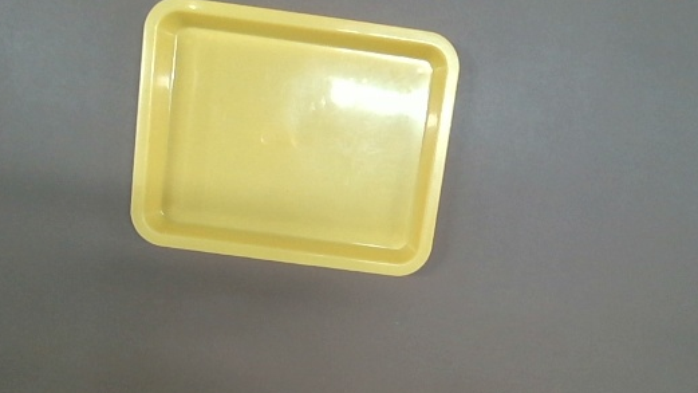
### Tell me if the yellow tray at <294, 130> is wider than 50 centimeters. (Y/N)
N

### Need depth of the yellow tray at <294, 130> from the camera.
578 millimeters

